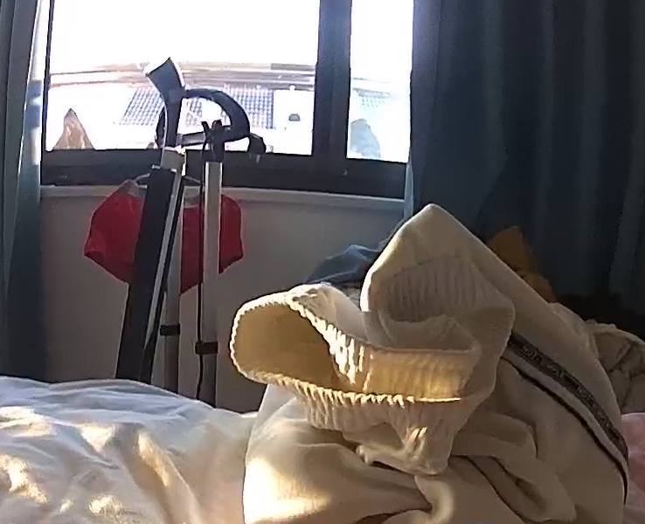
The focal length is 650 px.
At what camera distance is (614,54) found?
1.750m

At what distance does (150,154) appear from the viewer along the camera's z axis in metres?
1.792

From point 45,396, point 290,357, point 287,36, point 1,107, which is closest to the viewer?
point 290,357

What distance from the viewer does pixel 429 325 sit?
1.462 ft

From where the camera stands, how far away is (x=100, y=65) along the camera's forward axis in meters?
1.829

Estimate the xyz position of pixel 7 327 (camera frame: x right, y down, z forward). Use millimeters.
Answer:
(-849, 156, 1621)

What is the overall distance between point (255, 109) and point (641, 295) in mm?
1271

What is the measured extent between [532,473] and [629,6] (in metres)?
1.779

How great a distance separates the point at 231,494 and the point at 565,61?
1645 mm

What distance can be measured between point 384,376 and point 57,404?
384 millimetres

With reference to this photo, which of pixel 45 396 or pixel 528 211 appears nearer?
pixel 45 396

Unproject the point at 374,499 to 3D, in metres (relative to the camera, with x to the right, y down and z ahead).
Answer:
(0.037, 0.158, 0.417)

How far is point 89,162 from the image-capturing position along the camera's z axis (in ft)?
5.824

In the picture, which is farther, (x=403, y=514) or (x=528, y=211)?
(x=528, y=211)

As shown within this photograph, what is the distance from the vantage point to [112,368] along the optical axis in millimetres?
1752

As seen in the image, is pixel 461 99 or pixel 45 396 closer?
pixel 45 396

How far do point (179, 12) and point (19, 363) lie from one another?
1136 millimetres

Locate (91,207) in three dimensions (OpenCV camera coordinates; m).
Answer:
(-0.628, -0.164, 1.723)

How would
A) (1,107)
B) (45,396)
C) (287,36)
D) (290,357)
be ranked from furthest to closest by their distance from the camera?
(287,36) → (1,107) → (45,396) → (290,357)

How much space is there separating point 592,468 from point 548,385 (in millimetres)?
76

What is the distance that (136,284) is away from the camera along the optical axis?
99.0 centimetres

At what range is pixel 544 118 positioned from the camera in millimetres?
1699

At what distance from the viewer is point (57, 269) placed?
172.8cm
